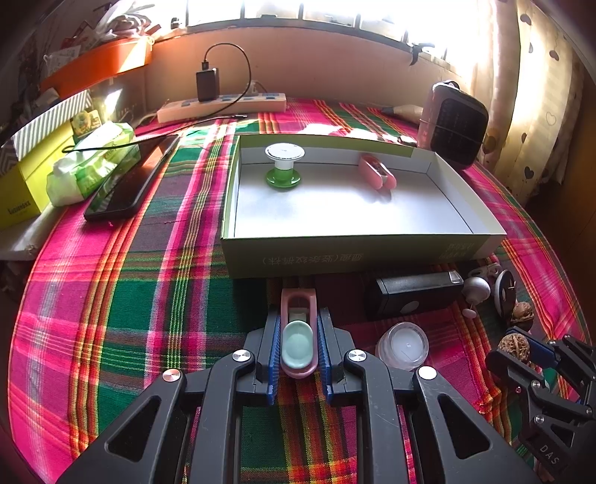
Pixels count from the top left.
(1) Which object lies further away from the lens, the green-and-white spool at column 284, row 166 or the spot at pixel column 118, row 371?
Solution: the green-and-white spool at column 284, row 166
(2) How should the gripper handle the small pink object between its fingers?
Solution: Close the fingers gently on both of its long sides and lift it straight up.
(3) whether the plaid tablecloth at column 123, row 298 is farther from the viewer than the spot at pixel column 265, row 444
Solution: yes
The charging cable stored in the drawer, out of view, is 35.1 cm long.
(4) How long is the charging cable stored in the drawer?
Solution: The charging cable stored in the drawer is 35.1 cm long.
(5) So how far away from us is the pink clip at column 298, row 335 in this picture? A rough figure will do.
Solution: 10 cm
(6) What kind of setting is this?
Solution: It is an indoor room with a cluttered table near a bright window and a curtain.
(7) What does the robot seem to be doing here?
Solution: It seems to be picking up small items and sorting them into an open box.
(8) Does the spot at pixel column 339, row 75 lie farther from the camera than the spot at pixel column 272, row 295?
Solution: yes
